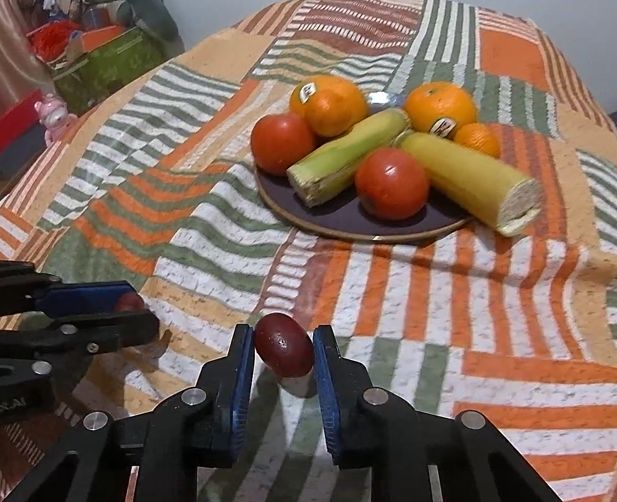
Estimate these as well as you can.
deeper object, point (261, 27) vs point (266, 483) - point (261, 27)
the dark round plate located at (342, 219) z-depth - 20.0 centimeters
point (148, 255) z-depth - 21.3 centimeters
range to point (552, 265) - 15.2 centimeters
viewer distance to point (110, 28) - 101.1 centimeters
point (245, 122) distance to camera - 33.0 centimeters
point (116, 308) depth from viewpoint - 15.1 centimeters
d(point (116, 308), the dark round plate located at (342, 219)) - 14.4 centimeters
